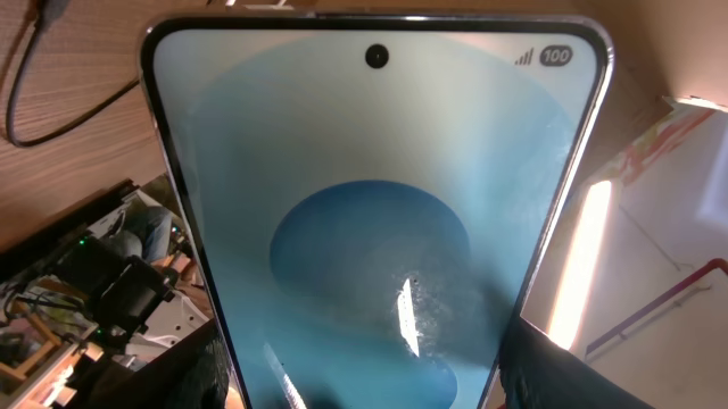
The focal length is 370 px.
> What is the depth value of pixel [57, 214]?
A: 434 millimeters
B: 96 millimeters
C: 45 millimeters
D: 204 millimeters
A: 434 millimeters
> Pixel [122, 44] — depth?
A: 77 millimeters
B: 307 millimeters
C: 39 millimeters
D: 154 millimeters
B: 307 millimeters
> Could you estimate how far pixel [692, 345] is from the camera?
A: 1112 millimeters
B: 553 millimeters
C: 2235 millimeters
C: 2235 millimeters
